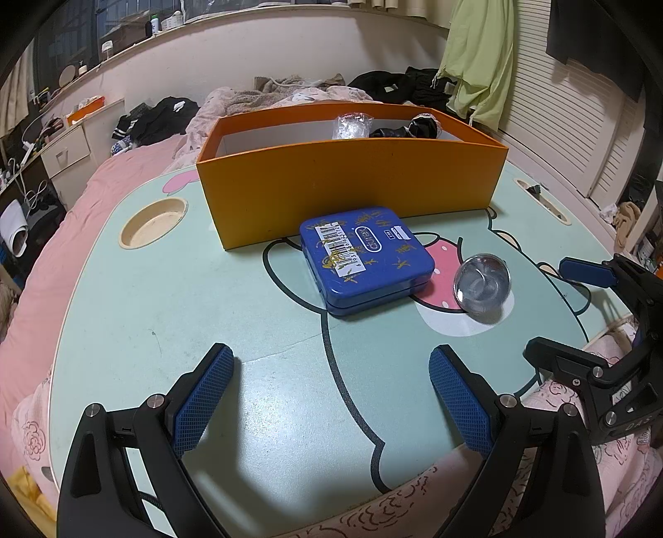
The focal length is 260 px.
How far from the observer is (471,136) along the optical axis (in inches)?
7.59

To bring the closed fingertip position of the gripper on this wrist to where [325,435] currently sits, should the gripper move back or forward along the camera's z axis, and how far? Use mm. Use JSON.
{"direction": "back", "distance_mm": 39}

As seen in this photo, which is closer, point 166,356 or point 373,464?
point 373,464

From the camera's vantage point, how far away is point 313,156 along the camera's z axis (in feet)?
0.427

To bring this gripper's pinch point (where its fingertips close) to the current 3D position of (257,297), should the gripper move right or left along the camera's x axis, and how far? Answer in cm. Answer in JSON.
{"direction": "left", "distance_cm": 4.0}

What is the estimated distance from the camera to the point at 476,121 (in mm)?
746

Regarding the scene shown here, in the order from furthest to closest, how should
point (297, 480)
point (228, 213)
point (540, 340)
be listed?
point (228, 213)
point (540, 340)
point (297, 480)

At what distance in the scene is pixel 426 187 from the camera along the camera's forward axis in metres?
0.168

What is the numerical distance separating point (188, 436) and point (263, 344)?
63 mm

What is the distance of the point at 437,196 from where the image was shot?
178 millimetres

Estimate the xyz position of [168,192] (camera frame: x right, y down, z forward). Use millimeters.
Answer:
(-178, -94, 229)

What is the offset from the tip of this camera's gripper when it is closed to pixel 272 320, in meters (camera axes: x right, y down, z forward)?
(-0.030, -0.012, -0.001)

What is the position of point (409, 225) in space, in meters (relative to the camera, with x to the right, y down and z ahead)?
(0.060, -0.039, 0.182)

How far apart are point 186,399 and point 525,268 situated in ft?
0.736

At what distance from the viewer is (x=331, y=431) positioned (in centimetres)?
9.3

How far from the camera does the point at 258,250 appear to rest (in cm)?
16.4

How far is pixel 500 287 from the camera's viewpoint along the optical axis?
0.117m

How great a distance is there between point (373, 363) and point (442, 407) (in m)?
0.040

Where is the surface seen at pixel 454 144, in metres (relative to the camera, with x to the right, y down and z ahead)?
(0.086, -0.091, 0.143)

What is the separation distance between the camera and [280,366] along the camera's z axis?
113 mm

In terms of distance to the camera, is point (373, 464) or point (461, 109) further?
point (461, 109)

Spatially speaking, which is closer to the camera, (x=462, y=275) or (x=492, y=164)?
(x=462, y=275)

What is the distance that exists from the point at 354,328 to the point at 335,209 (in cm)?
8.0

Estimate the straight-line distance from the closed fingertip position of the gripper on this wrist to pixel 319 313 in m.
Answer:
0.017

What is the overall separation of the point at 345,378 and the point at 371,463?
4.1cm

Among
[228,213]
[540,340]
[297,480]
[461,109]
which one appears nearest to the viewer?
[297,480]

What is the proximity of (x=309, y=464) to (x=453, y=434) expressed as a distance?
6.4 centimetres
